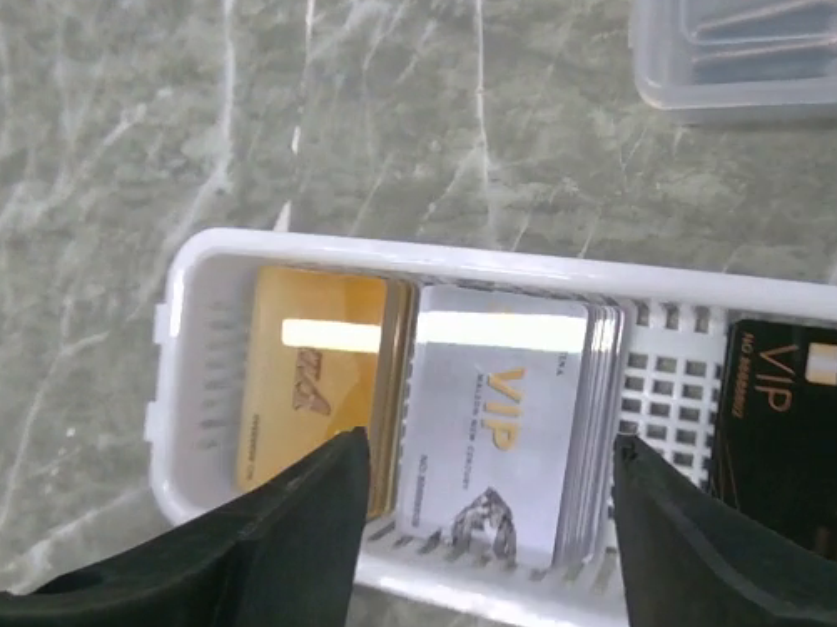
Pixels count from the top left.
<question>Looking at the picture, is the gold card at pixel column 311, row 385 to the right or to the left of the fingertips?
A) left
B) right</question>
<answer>A</answer>
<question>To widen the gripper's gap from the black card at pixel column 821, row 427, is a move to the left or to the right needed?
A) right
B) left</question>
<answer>B</answer>
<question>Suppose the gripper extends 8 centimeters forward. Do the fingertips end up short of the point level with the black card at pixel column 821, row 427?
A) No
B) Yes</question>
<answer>A</answer>
